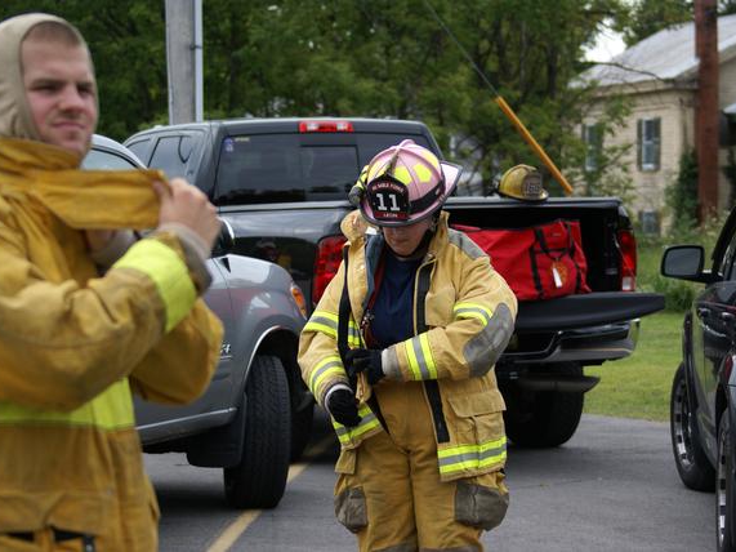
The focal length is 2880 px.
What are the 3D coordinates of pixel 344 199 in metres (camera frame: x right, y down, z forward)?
(-0.16, -0.54, 20.26)

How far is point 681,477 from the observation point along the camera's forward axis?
16.5 metres

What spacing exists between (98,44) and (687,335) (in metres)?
37.3

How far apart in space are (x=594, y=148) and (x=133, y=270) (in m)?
57.6

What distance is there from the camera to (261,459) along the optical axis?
47.9 ft

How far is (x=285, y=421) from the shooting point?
1463cm

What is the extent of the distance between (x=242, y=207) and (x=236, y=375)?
416 centimetres

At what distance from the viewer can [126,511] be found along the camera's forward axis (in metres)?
5.36

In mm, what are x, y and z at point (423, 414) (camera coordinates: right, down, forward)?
(167, 417, 8659)

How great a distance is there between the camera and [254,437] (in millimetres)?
14461

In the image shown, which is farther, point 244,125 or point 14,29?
point 244,125

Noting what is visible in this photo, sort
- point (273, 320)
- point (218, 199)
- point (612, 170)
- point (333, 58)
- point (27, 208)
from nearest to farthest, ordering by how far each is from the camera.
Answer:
point (27, 208), point (273, 320), point (218, 199), point (333, 58), point (612, 170)

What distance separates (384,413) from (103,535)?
11.6ft

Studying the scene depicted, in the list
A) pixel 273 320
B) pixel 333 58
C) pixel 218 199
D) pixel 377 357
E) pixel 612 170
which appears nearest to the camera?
pixel 377 357

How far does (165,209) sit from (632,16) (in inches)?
2084

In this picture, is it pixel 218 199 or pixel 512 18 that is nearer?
pixel 218 199

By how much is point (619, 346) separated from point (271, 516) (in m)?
3.24

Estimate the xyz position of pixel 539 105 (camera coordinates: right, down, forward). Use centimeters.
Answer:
(354, -353, 5953)

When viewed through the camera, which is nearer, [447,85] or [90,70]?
[90,70]

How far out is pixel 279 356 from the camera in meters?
15.7

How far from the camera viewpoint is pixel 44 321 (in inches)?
188

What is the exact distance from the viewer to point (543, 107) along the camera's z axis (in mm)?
58488

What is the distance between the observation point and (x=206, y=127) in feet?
66.4
